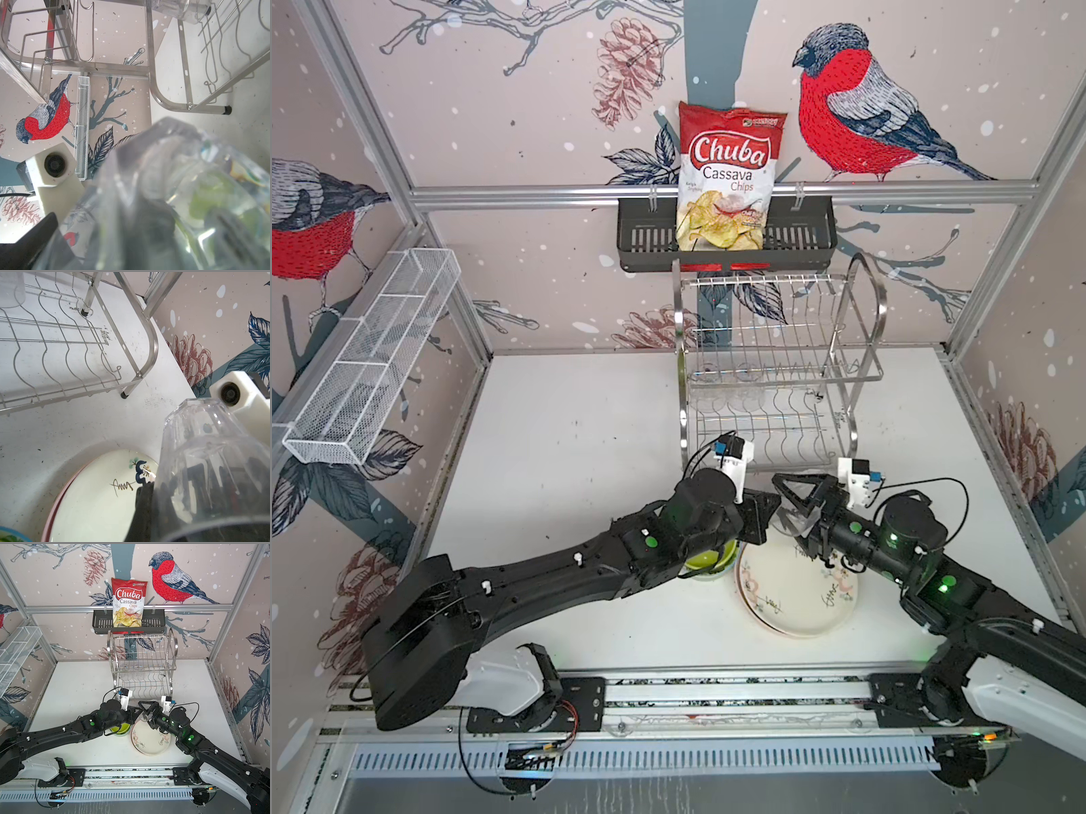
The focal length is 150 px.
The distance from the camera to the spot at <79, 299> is 16.5 inches.
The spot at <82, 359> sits 13.6 inches from the camera.
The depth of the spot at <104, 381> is 14.1 inches.
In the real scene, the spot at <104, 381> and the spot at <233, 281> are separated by 20.1 inches, point to point.
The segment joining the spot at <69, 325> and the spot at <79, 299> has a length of 4.3 inches.
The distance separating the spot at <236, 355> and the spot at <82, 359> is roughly 19.4 inches.
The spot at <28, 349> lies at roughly 11.5 inches from the camera.
